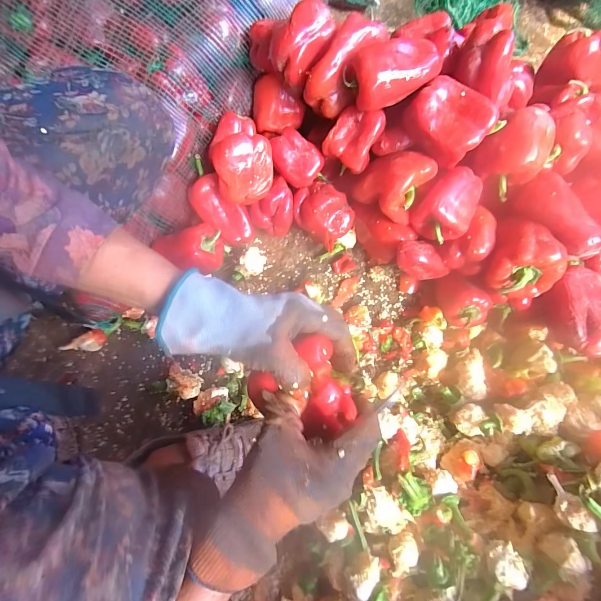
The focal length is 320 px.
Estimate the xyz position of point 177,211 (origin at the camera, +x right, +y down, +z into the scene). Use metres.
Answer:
(-0.193, -0.140, 0.502)

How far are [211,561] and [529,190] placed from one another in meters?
0.491

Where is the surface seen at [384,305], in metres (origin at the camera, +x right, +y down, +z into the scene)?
(0.136, 0.008, 0.516)

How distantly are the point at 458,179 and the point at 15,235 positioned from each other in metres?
0.443

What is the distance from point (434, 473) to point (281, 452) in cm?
24.2

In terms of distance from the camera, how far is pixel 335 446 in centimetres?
23.4

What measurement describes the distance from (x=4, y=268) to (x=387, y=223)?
0.444m

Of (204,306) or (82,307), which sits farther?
(82,307)

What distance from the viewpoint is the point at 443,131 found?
0.367 meters

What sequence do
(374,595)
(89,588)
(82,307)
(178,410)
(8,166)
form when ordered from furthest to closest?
(178,410), (82,307), (374,595), (8,166), (89,588)

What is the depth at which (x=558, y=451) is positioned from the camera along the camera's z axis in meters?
0.346

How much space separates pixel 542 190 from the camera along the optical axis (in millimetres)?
380

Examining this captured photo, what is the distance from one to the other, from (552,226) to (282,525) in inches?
16.20

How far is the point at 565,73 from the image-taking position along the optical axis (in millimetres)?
423

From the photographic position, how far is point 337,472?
22.6cm

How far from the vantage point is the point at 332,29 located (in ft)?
1.255

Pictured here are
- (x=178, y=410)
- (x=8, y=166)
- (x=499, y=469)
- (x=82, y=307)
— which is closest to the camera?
(x=8, y=166)

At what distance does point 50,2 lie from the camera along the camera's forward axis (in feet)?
1.178

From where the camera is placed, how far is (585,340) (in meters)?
0.378

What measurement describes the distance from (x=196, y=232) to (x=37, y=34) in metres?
0.273

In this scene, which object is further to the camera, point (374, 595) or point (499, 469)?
point (499, 469)

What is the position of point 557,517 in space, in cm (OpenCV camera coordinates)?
(24.9, 21.0, 31.0)
